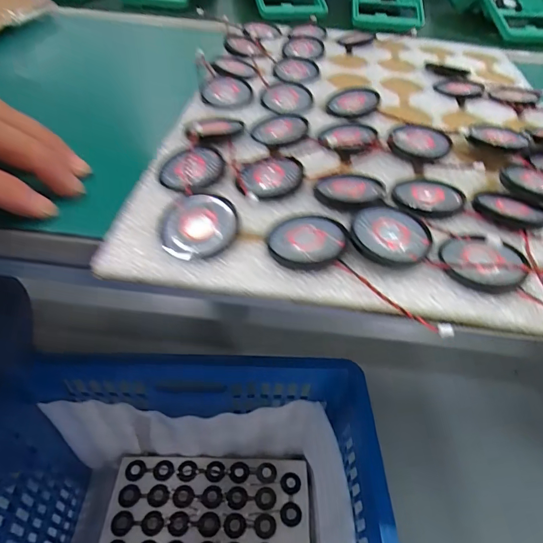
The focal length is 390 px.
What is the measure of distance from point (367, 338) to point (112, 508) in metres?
0.741

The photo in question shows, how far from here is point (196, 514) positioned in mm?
653

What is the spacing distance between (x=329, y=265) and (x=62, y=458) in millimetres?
719

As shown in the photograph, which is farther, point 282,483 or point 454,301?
point 282,483

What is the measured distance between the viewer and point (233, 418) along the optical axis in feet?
1.900

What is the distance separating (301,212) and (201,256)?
51mm

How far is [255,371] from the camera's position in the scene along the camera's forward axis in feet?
1.763

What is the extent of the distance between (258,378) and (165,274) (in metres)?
0.422

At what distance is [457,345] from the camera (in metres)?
1.088

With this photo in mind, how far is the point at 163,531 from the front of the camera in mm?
633

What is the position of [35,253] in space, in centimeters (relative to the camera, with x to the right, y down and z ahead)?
(-11.9, -0.9, 19.9)

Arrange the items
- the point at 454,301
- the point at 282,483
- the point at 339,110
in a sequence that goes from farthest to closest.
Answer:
1. the point at 282,483
2. the point at 339,110
3. the point at 454,301

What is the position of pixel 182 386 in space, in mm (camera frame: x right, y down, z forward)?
(-130, 168, 569)

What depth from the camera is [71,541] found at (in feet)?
2.313

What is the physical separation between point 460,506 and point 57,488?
0.805 m

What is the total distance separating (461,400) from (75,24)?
1025 mm

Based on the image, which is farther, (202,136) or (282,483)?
(282,483)

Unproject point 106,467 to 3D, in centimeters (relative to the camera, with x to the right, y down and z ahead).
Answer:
(-33.6, 40.0, 79.7)

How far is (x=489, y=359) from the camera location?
105.2cm

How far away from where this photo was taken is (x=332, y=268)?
15.4 cm

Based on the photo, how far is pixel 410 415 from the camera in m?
0.957

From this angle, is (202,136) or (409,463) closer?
(202,136)

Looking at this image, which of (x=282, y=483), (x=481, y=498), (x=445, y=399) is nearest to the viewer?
(x=282, y=483)
